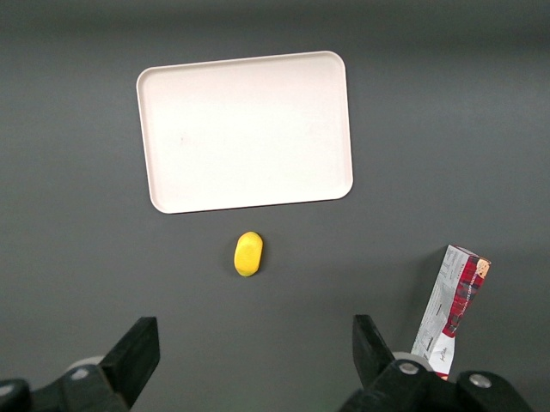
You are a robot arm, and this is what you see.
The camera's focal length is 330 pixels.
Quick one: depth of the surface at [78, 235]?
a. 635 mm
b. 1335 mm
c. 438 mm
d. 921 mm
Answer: a. 635 mm
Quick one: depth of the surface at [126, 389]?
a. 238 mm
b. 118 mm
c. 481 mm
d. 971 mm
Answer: b. 118 mm
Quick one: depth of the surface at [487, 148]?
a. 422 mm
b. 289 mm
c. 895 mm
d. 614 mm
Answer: d. 614 mm
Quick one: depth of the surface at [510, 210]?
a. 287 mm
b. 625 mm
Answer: b. 625 mm
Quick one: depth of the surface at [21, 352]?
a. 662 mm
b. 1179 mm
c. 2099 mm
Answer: a. 662 mm
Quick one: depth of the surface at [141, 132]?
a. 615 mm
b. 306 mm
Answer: a. 615 mm
